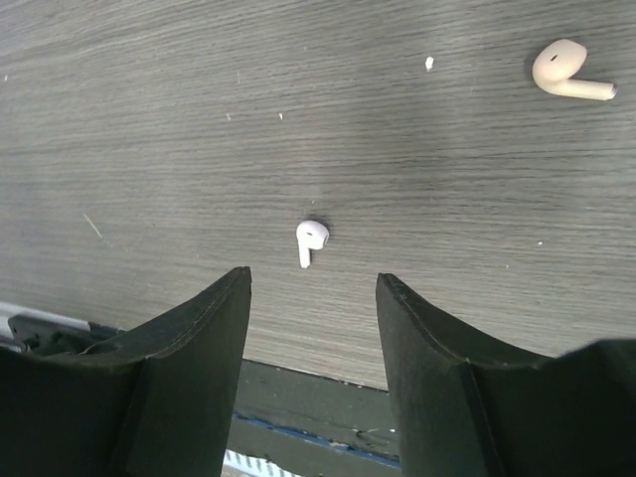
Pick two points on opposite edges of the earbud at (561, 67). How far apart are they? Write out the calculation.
Real size ~ 2.6 cm
Endpoints: (546, 48), (587, 99)
Apparent size = sqrt((587 - 546)**2 + (99 - 48)**2) = 65 px
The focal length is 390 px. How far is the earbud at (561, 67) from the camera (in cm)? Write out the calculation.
Depth = focal length * real size / apparent size = 390 * 2.6 / 65 = 15.6 cm
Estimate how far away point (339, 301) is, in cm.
23.8
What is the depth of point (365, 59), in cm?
18.2
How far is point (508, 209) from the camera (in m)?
0.179
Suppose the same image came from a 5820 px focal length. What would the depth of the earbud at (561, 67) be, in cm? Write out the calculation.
Depth = focal length * real size / apparent size = 5820 * 2.6 / 65 = 232.8 cm
